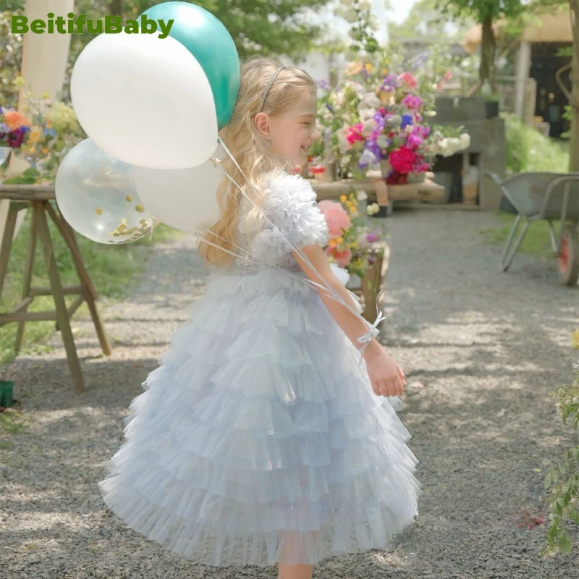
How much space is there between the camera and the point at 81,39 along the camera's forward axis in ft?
31.1

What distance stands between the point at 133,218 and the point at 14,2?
19.0 ft

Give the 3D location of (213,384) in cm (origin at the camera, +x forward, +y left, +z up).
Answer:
(190, 18, -23)

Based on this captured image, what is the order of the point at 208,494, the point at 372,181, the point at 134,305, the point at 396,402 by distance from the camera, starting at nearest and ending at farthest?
the point at 208,494 < the point at 396,402 < the point at 372,181 < the point at 134,305

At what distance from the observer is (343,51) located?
12.6 m

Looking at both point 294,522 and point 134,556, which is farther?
point 134,556

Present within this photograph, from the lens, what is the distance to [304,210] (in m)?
1.84

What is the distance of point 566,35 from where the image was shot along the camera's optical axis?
54.5 ft

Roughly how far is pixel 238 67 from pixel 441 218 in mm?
8940

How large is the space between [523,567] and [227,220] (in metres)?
1.34

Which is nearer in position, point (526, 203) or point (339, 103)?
point (339, 103)

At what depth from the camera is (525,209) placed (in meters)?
6.80

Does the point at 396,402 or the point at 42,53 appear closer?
the point at 396,402

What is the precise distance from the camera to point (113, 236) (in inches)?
89.5

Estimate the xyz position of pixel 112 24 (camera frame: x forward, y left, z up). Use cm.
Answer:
(189, 43, 64)

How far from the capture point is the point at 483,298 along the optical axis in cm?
614

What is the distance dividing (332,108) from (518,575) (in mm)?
3001

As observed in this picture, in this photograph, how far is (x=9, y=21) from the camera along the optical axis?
22.5ft

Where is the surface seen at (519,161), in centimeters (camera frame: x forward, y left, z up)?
(1248, -366, 204)

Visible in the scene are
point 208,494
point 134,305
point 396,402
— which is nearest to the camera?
point 208,494

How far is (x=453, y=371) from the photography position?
4.30 metres

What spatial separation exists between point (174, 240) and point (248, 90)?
7427mm

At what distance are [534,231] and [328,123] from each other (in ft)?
17.3
